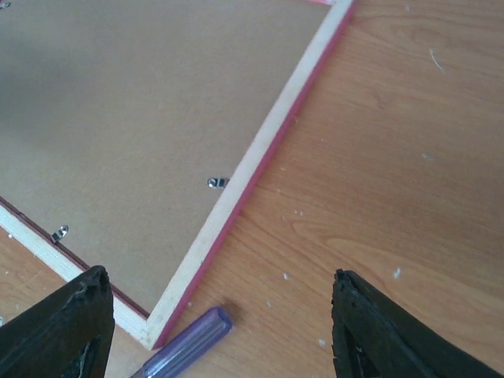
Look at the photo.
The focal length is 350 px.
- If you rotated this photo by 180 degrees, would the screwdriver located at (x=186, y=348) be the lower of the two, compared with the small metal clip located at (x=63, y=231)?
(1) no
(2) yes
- 1
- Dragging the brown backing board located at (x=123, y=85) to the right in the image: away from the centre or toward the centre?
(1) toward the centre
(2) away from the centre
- 1
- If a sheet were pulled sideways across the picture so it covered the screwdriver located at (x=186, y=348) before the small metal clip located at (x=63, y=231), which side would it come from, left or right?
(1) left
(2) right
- 2
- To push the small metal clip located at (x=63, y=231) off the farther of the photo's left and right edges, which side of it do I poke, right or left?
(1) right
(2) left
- 2
